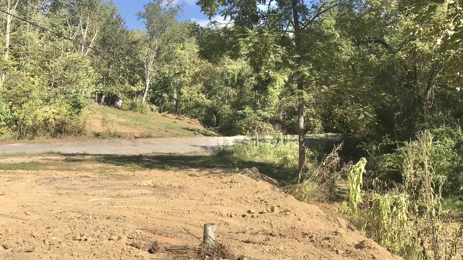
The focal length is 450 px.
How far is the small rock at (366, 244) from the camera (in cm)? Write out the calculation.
Opposite edges: (355, 245), (376, 244)
Physical size ≈ 28.8 cm
Size in the image = sqrt((376 - 355)^2 + (245 - 244)^2) = 21 px
Distance = focal length * physical size / size in the image = 450 * 28.8 / 21 = 617.1 cm
